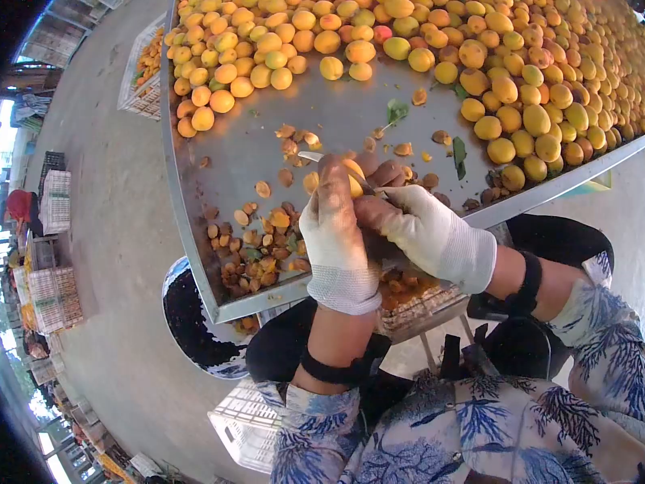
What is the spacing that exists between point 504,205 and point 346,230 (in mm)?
225

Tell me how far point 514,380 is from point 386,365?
664 mm

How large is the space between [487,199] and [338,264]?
25.4 cm

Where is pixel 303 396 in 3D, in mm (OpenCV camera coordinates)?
(-25, 170, 234)

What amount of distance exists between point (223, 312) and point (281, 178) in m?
0.23

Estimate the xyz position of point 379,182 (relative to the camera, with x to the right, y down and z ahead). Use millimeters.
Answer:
(57, -60, 238)

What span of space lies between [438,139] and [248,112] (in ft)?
1.07

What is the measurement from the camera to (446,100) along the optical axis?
30.9 cm

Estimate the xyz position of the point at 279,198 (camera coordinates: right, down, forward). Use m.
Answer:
(-0.067, -0.066, 0.371)

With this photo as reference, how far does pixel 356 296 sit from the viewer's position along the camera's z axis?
0.20 meters

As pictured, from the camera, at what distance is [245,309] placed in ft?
1.12

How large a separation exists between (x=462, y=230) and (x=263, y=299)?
10.63 inches

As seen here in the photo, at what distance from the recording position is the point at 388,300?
0.66 m

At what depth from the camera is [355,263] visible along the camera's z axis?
201mm

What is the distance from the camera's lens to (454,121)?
0.31 m

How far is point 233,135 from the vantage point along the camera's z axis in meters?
0.39

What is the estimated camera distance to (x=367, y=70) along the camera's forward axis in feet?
1.02

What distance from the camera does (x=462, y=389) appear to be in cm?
24.2
